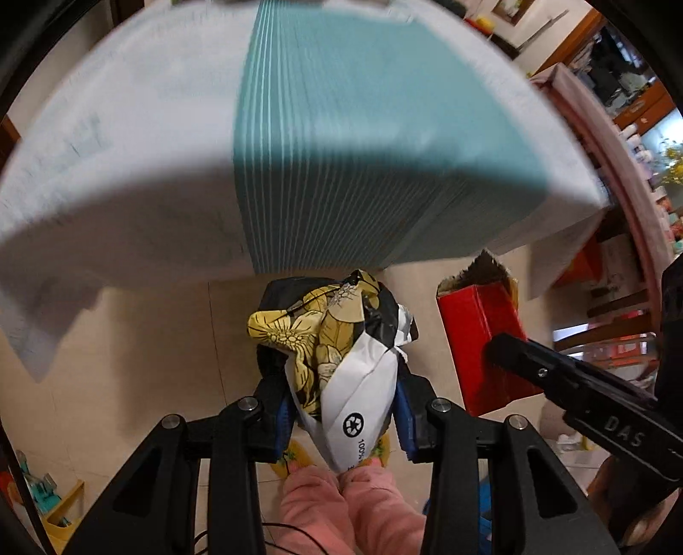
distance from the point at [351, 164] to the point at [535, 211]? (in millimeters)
195 millimeters

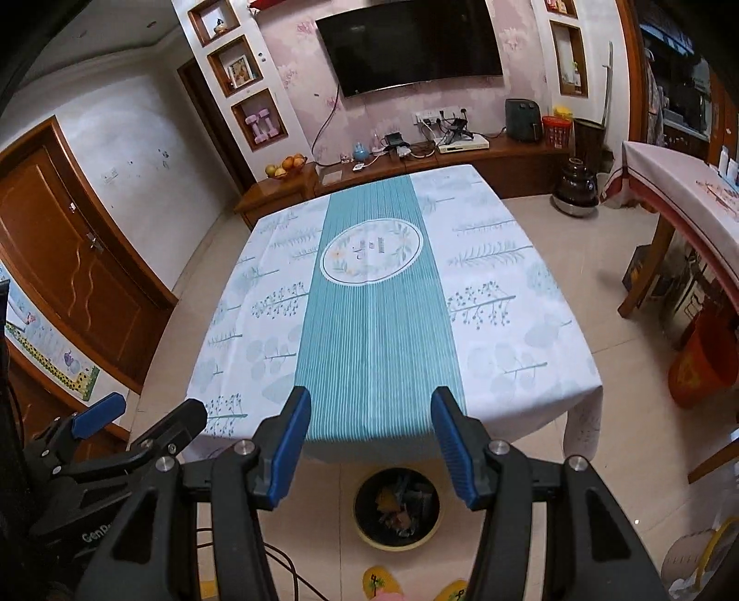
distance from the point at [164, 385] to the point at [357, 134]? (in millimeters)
2112 millimeters

